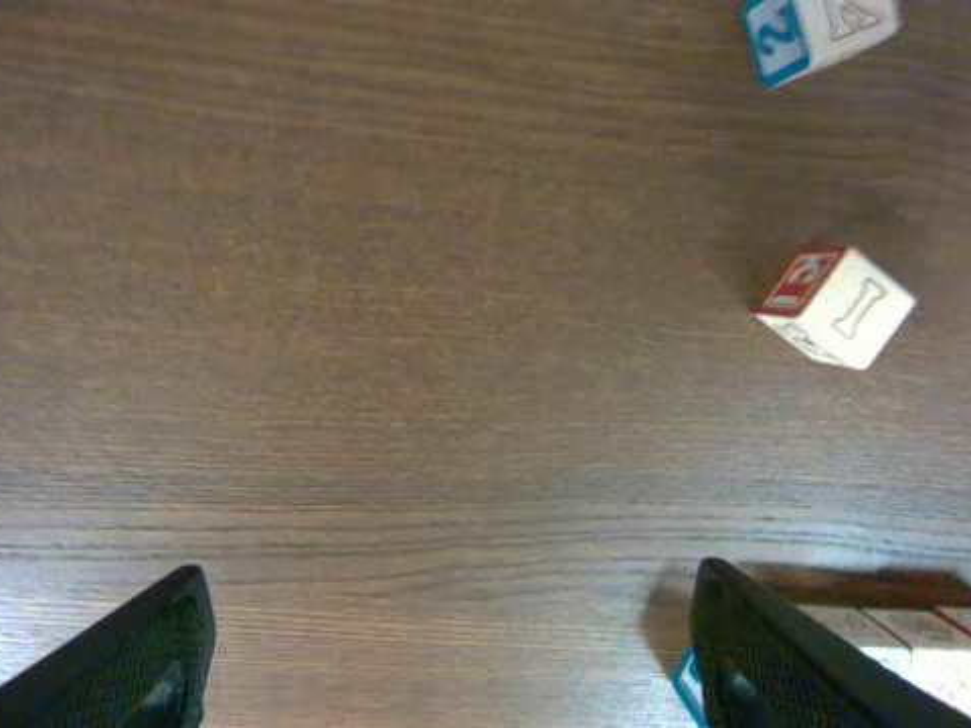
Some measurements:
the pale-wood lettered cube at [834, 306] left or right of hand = Right
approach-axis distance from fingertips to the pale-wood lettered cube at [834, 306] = 0.133 m
